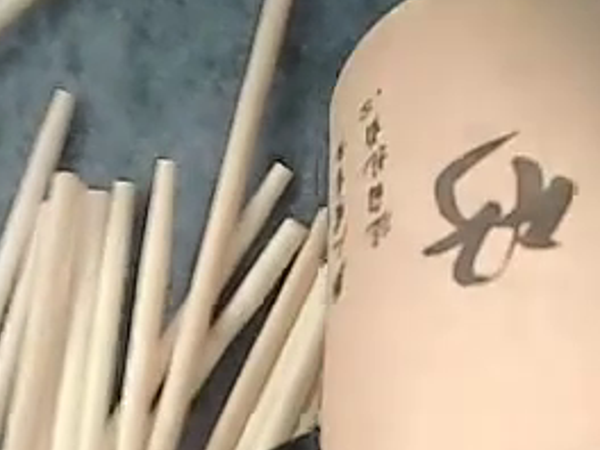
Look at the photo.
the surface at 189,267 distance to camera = 8.6 inches.
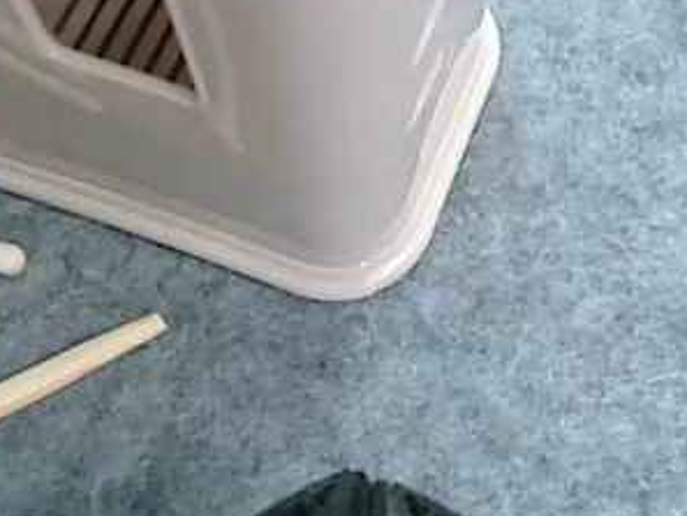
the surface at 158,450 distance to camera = 6.9 inches.
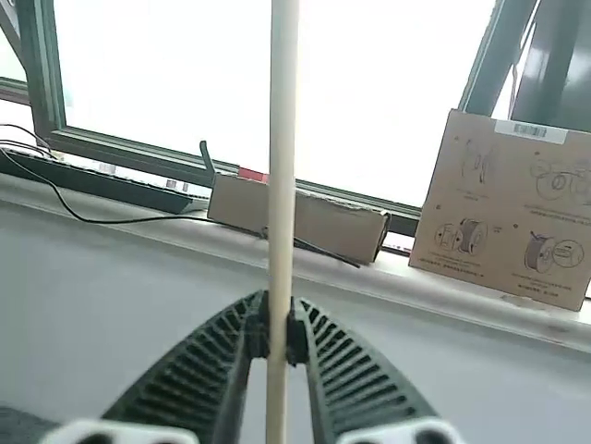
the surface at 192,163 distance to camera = 27.3 inches.
